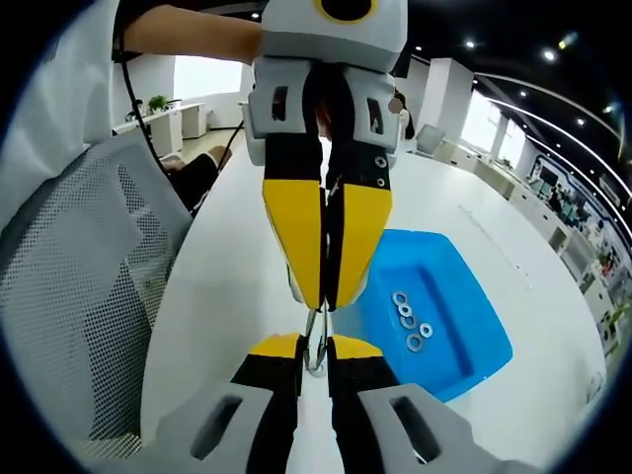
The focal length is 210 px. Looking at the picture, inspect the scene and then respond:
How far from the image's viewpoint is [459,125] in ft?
10.121

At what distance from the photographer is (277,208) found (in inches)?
2.82

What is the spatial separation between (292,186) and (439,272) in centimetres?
22.0

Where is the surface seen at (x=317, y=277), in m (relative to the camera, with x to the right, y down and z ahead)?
(0.000, 0.013, 0.074)

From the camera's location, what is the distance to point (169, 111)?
7.250ft

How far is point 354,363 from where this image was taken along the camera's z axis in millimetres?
76

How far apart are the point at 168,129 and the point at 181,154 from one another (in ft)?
1.579

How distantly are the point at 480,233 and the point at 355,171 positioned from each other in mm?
448

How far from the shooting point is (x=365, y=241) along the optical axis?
0.077 metres

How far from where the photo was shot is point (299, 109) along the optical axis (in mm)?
80

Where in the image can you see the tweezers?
(315, 347)

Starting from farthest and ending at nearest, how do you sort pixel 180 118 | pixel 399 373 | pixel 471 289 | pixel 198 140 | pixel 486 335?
pixel 198 140
pixel 180 118
pixel 471 289
pixel 486 335
pixel 399 373

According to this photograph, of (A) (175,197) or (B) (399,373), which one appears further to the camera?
(A) (175,197)

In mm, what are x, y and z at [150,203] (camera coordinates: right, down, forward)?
(-213, -48, 200)

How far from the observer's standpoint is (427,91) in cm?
304.4

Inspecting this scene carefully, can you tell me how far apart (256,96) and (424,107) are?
15.569 feet

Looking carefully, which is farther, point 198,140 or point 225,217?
point 198,140

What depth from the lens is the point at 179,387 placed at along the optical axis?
0.339 ft
